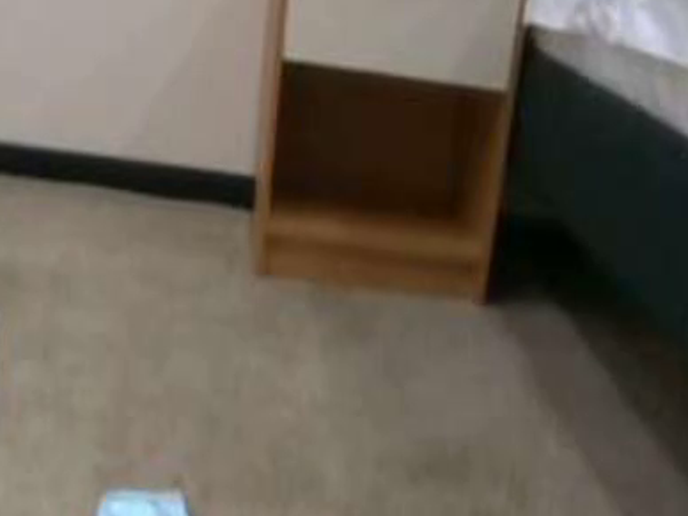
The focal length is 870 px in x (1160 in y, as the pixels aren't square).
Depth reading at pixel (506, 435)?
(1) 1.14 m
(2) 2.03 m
(1)

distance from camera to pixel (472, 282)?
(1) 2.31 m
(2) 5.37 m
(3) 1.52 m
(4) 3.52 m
(3)

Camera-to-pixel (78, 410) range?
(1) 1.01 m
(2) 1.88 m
(1)

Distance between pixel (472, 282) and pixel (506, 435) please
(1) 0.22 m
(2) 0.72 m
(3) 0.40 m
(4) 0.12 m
(3)

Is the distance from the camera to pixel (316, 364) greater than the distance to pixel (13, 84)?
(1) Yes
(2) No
(2)

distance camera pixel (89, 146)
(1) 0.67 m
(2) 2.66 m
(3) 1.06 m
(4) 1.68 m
(4)

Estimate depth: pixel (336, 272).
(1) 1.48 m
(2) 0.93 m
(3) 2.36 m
(1)

